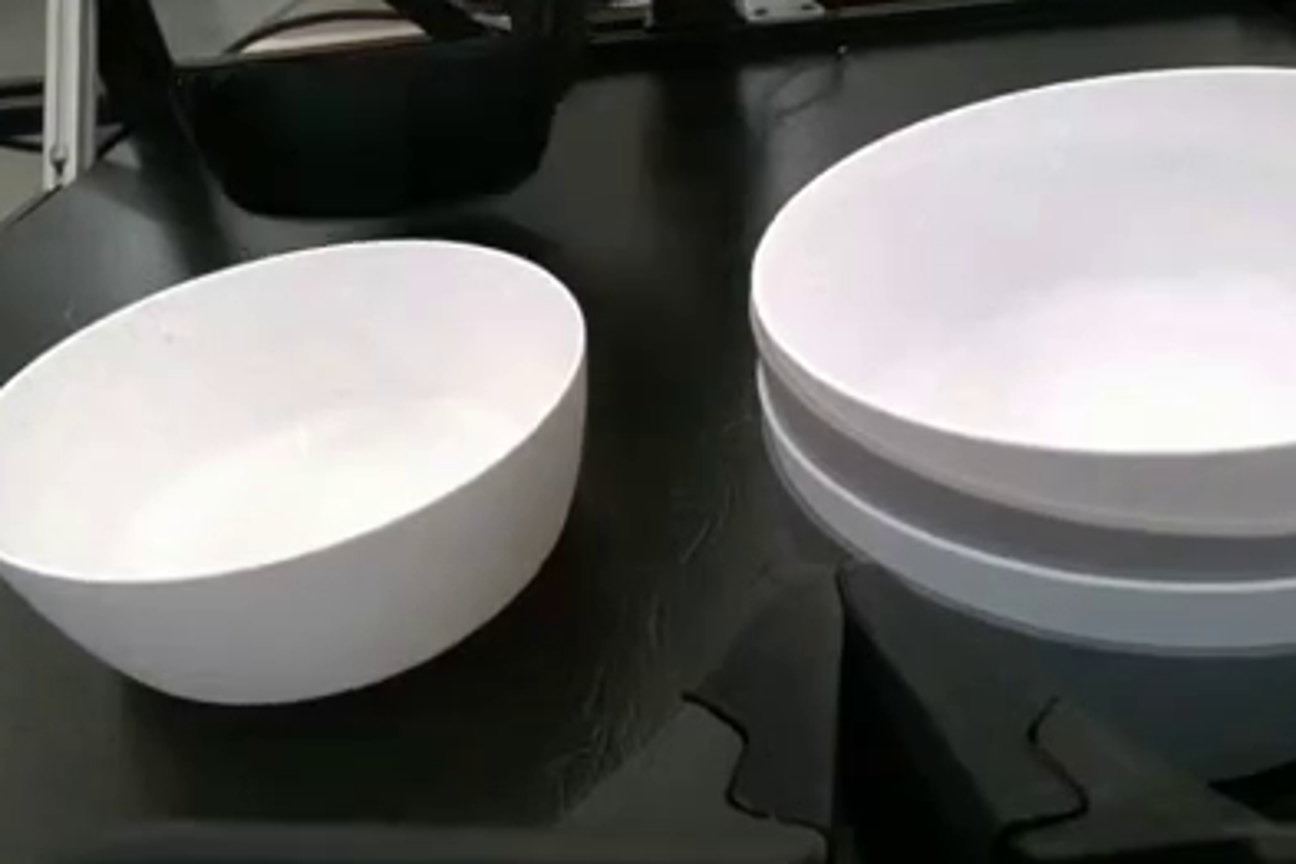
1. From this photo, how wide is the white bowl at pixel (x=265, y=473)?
5.2 inches
